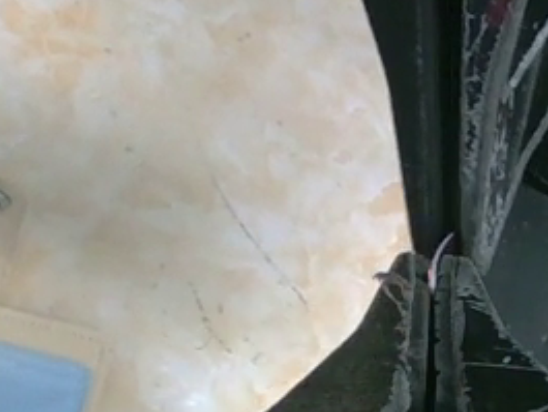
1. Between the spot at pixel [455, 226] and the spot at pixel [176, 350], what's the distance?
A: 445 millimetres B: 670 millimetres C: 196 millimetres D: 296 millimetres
C
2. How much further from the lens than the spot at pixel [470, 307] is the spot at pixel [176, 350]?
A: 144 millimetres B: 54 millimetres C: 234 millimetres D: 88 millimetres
C
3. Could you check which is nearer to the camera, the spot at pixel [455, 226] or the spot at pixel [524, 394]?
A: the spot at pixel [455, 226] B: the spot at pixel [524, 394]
B
